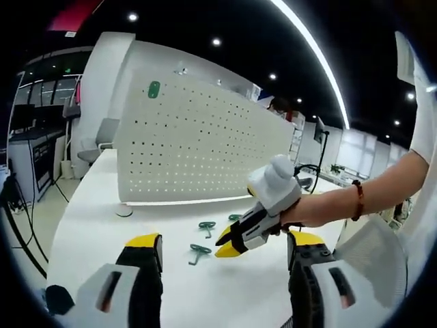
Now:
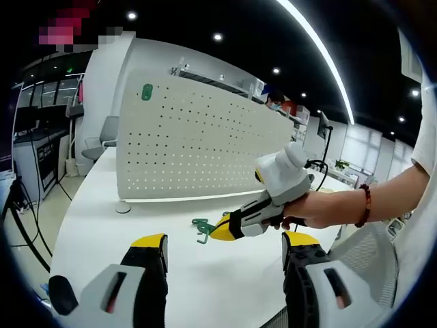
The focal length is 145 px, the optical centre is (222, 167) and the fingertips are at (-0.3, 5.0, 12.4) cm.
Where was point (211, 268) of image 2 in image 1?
[217, 272]
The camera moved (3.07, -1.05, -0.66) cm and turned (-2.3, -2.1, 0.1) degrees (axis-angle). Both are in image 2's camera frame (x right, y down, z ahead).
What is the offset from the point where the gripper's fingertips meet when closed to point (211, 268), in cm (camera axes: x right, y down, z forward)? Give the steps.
In image 1: (217, 272)
Lens distortion: too large to triangulate
Depth ≈ 23.6 cm
Right of the camera ≈ -2.2 cm
Down from the camera ≈ 20.0 cm
From the fingertips = (right, down, depth) - fingertips = (-2.2, 20.0, 23.6) - (-0.3, 5.0, 12.4) = (-1.9, 15.0, 11.2) cm
Between the fingers? no
